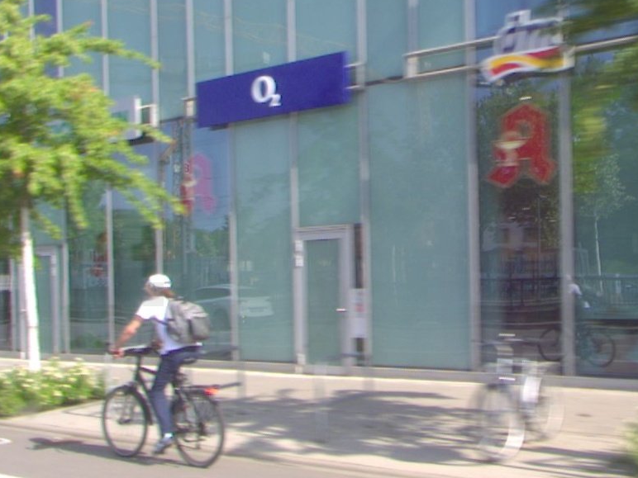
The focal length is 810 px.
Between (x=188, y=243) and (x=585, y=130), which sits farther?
(x=188, y=243)

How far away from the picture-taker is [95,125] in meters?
12.9

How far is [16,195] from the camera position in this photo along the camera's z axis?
1280 centimetres

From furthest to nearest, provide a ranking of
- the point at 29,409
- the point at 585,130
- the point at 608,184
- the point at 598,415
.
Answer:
the point at 608,184 → the point at 29,409 → the point at 598,415 → the point at 585,130

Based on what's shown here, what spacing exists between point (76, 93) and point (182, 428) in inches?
217

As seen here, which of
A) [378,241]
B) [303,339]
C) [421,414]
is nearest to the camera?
[421,414]

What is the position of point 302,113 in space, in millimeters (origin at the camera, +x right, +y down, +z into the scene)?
(-227, -2057, 14195)

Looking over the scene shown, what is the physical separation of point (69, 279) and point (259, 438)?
417 inches

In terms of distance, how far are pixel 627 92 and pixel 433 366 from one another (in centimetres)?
625

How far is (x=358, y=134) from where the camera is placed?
13.4 meters

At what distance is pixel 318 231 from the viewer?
13.9 meters

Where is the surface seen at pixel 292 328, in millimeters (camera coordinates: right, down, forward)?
(-408, 1509, 14170)

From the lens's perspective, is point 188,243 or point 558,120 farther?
point 188,243

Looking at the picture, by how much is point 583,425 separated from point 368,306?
5.14 m

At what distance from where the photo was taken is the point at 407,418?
9.56 m

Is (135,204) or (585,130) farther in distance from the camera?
(135,204)

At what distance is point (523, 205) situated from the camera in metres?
67.8

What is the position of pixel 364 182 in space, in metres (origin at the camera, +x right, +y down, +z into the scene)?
(0.76, -0.89, 13.30)

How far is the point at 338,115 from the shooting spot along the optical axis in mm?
13736

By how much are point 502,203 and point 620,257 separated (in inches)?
2308

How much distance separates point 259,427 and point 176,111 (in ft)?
27.2

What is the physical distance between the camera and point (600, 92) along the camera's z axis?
6.64 meters

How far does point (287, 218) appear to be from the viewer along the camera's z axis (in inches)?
566
